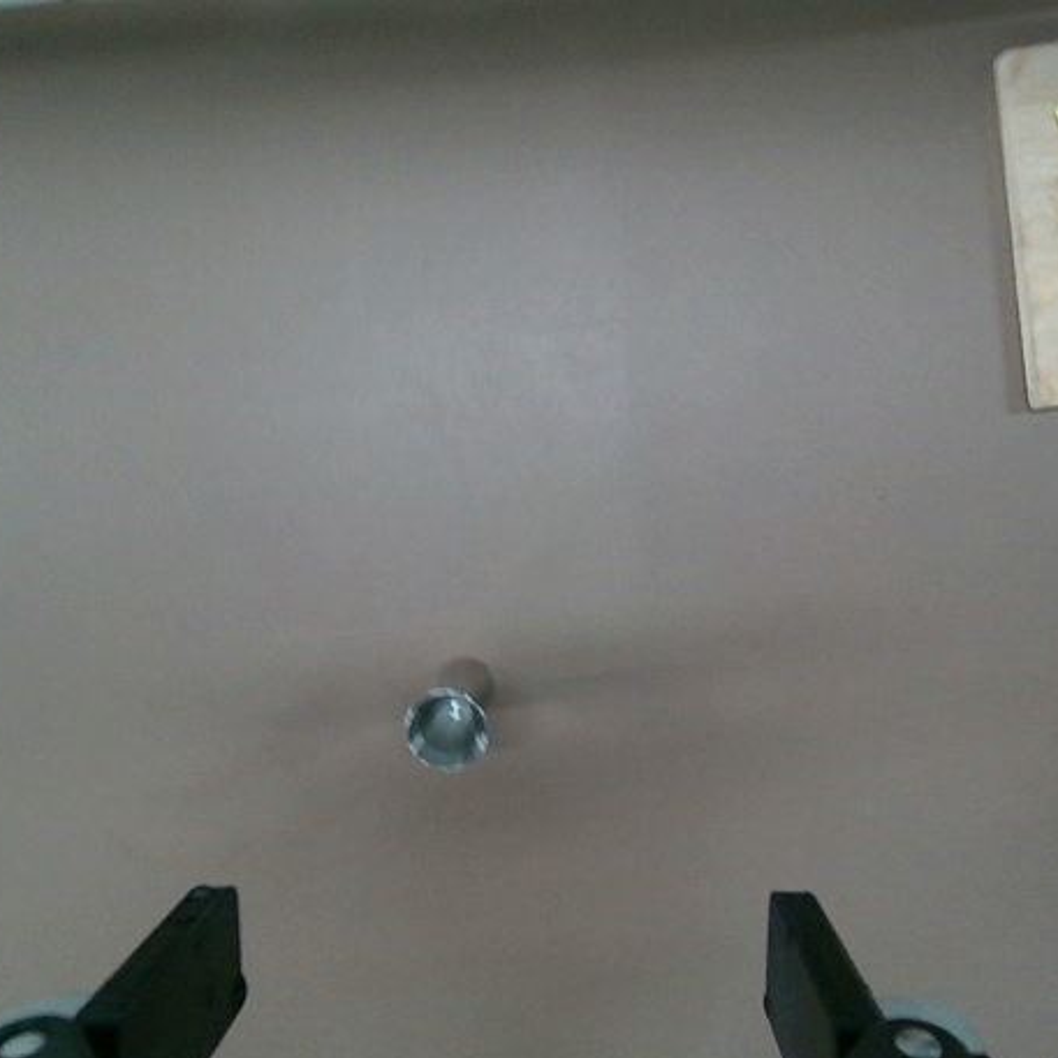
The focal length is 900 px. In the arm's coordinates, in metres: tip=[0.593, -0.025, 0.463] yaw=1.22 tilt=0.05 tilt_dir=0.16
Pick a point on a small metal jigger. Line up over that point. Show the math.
Small metal jigger: at (447, 723)
Spot straight below the gripper: (534, 565)
Offset right in the picture ≈ -0.053 m
Offset up in the picture ≈ -0.082 m
Picture right, in the arm's axes = (cos(yaw), sin(yaw)) = (cos(1.22), sin(1.22)) = (0.344, 0.939)
Picture up, in the arm's axes = (-sin(yaw), cos(yaw)) = (-0.939, 0.344)
Move = offset right × picture right + offset up × picture up = -0.053 × (0.344, 0.939) + (-0.082) × (-0.939, 0.344) = (0.059, -0.078) m
Goal = tip + move = (0.593, -0.025) + (0.059, -0.078) = (0.652, -0.103) m
Distance to move = √(0.059² + (-0.078)²) = 0.098 m
Lined up before the move (within 0.02 m)? 0.098 ≥ 0.02, so no
